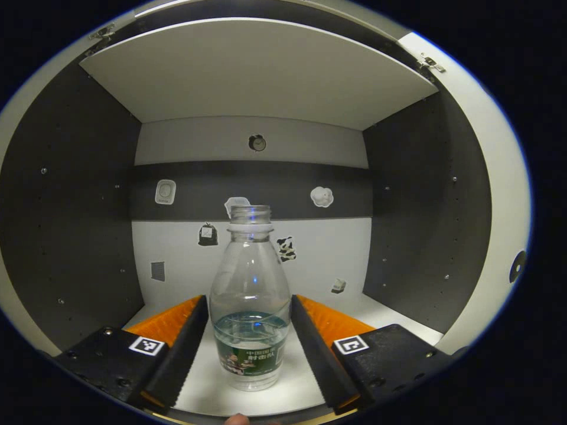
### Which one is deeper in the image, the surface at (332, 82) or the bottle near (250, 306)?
The surface at (332, 82).

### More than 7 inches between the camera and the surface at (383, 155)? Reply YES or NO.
YES.

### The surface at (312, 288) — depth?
14.9 inches.

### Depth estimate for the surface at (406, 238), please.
12.0 inches.

